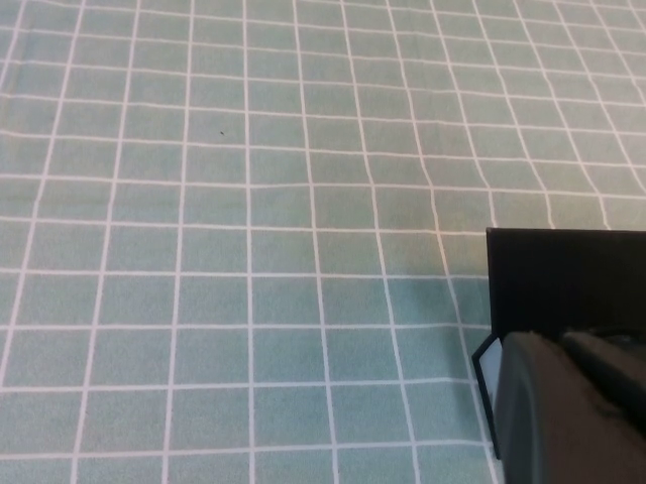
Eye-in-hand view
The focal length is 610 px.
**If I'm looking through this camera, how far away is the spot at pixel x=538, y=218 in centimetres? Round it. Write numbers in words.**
Forty-eight centimetres.

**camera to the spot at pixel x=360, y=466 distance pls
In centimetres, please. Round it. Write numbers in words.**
Thirty-five centimetres.

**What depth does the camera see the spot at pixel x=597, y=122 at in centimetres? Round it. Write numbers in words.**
Fifty-six centimetres.

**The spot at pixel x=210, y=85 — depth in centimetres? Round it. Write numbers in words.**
Fifty-one centimetres.

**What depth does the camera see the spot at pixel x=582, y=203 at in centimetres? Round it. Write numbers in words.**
Fifty centimetres.

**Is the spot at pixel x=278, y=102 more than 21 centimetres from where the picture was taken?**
Yes.

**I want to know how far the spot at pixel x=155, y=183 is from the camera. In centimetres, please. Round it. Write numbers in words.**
Forty-five centimetres.

